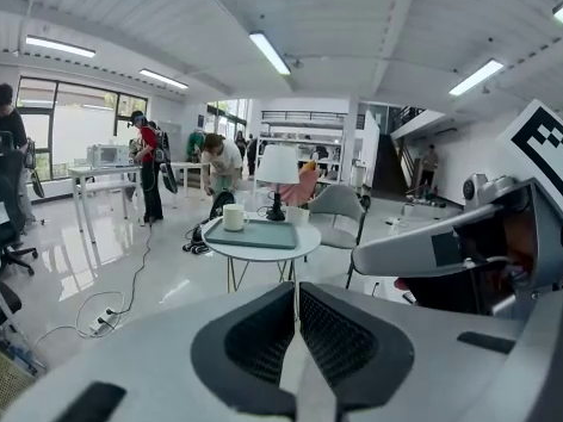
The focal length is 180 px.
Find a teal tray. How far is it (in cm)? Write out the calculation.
Pixel: (259, 234)
Endpoints: (209, 230), (296, 236)
Span in pixels = √((296 − 209)² + (236 − 230)²) = 87 px
True span ≈ 34.6 cm
Depth = focal length × true span ÷ span in pixels = 180 × 34.6 ÷ 87 = 71.6 cm
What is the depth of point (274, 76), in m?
3.564
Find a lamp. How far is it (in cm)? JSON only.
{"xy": [277, 168], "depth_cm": 80.2}
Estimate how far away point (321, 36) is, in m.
2.151
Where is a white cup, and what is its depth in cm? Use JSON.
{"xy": [231, 212], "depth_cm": 66.7}
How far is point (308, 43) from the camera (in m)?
2.367
